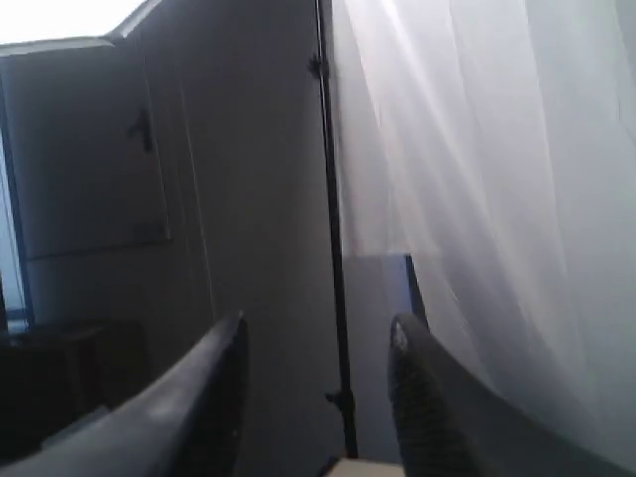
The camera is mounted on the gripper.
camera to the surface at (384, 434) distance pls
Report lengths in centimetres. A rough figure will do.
108
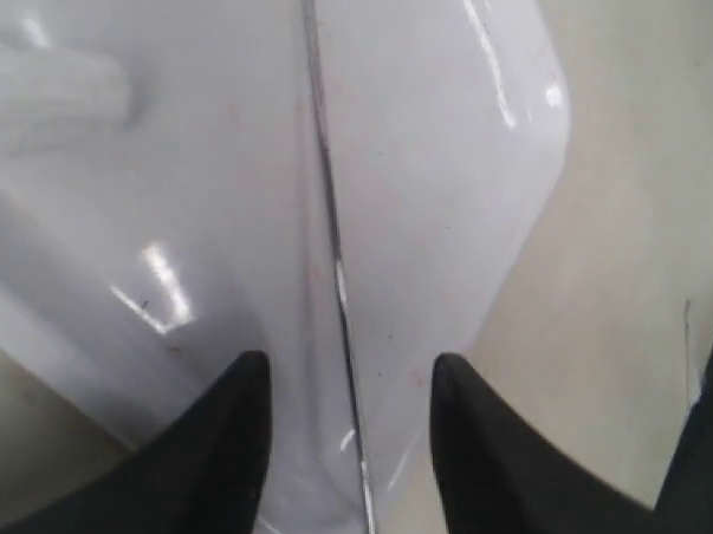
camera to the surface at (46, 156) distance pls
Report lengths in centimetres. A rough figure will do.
10
